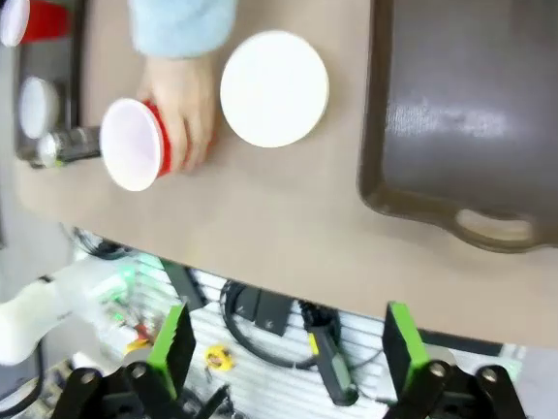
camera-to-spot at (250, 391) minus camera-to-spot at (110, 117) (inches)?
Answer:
Around 14.3 inches.
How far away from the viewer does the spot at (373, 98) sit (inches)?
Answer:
Around 12.5 inches.
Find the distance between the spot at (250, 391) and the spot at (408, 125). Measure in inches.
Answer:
Around 26.2 inches.
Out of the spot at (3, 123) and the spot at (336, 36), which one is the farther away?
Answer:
The spot at (3, 123).
